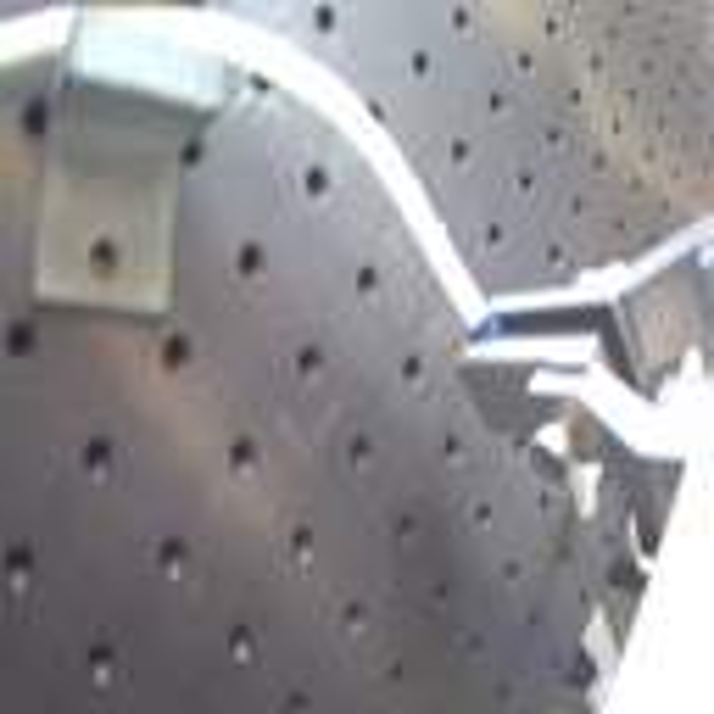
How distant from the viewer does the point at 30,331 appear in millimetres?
110

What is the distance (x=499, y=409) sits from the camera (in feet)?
0.432

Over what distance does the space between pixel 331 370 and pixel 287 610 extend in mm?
48

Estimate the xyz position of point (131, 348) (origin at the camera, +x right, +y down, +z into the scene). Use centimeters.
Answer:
(-4.9, -0.2, 11.8)

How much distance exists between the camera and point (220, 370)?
13.1cm

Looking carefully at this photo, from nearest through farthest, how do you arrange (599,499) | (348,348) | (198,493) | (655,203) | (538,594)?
1. (198,493)
2. (348,348)
3. (538,594)
4. (599,499)
5. (655,203)

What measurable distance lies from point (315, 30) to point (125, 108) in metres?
0.065

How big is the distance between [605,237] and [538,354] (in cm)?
14.4

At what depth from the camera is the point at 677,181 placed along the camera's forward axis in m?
0.289

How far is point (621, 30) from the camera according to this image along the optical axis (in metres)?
0.251

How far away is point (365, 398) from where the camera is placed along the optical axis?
157mm

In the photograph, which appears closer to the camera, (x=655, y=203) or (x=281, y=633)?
(x=281, y=633)

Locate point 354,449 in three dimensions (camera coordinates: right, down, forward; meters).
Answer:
(-0.002, 0.018, 0.163)

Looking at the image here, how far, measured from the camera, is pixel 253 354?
0.137m

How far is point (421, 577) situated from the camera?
0.560 ft

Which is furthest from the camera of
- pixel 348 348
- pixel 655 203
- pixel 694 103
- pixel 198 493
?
pixel 694 103

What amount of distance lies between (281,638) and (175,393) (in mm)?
55

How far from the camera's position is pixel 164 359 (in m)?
0.132

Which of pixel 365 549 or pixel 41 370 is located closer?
pixel 41 370

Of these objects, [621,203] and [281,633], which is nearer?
[281,633]

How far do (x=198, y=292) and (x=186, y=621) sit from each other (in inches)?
2.24

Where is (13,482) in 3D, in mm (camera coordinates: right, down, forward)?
(-70, 18, 103)
